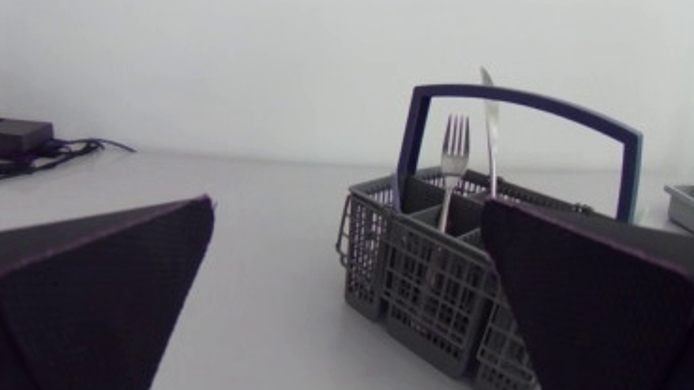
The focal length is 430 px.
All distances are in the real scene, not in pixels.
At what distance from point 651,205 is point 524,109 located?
1.095 feet

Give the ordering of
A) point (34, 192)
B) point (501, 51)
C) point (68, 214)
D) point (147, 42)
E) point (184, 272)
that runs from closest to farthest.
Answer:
point (184, 272) < point (68, 214) < point (34, 192) < point (147, 42) < point (501, 51)

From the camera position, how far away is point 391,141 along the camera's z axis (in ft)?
2.666

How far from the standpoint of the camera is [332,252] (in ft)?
1.650

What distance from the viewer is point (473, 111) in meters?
0.801

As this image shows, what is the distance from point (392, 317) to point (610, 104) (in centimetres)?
78.7

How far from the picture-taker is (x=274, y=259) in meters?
0.473

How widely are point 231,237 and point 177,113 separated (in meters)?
0.373

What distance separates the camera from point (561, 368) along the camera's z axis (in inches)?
2.67

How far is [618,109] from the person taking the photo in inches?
32.64

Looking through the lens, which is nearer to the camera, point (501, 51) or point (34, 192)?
point (34, 192)

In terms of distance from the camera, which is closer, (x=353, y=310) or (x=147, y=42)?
(x=353, y=310)

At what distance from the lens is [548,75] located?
0.787 m

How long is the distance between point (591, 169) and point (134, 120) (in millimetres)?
1003

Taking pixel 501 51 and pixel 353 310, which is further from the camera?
pixel 501 51

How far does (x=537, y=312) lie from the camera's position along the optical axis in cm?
7.7

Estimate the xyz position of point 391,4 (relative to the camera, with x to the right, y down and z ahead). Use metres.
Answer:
(0.082, -0.344, 0.716)

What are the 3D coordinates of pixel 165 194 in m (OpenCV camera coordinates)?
(-0.272, 0.007, 0.604)

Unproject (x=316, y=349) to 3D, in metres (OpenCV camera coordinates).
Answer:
(-0.025, 0.131, 0.341)

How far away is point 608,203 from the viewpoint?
26.76 inches

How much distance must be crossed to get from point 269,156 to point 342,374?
55.5 cm

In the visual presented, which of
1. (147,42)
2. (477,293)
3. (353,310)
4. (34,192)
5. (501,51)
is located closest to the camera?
(477,293)

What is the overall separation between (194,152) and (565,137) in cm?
78.2
